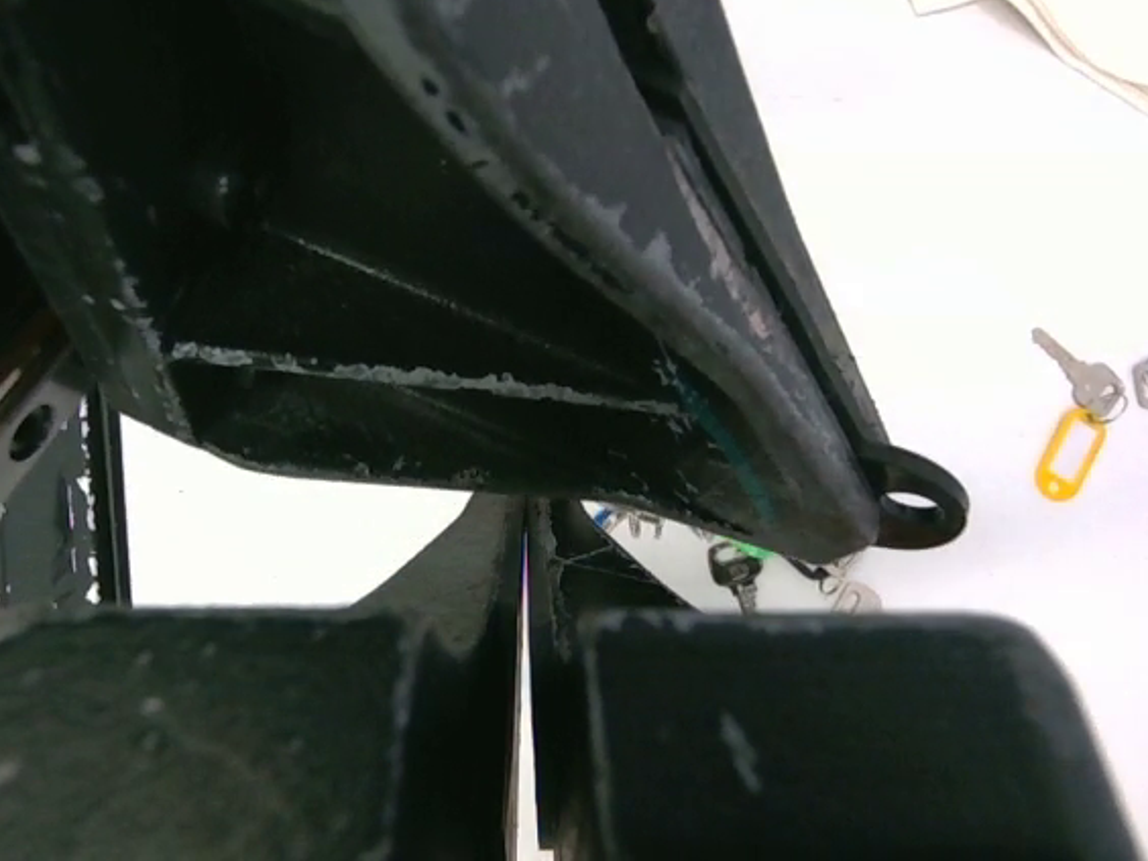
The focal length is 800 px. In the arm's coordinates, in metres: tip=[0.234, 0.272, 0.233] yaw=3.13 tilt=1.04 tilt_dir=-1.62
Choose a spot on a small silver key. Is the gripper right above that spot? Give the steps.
Small silver key: pixel (1096, 387)
Where the gripper would land: (527, 464)
Error right in the image ≈ 0.299 m
Error up in the image ≈ 0.046 m
Image right, in the arm's axes = (cos(yaw), sin(yaw)) = (cos(3.13), sin(3.13)) = (-1.000, 0.012)
Image up, in the arm's axes = (-sin(yaw), cos(yaw)) = (-0.012, -1.000)
Move = error right * image right + error up * image up = 0.299 * (-1.000, 0.012) + 0.046 * (-0.012, -1.000) = (-0.300, -0.042) m
Goal = tip + move = (0.234, 0.272) + (-0.300, -0.042) = (-0.066, 0.230) m
Length of the move = sqrt((-0.300)^2 + (-0.042)^2) = 0.303 m
Lined up (within 0.02 m)? 0.303 >= 0.02, so no
